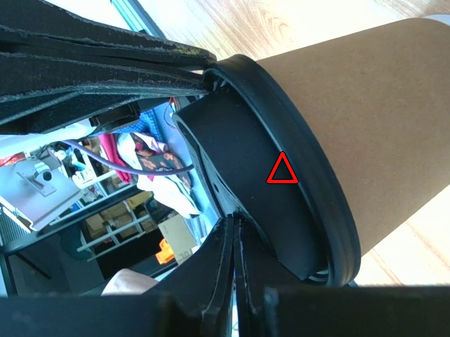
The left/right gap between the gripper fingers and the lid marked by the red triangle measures thirteen millimetres to the right.
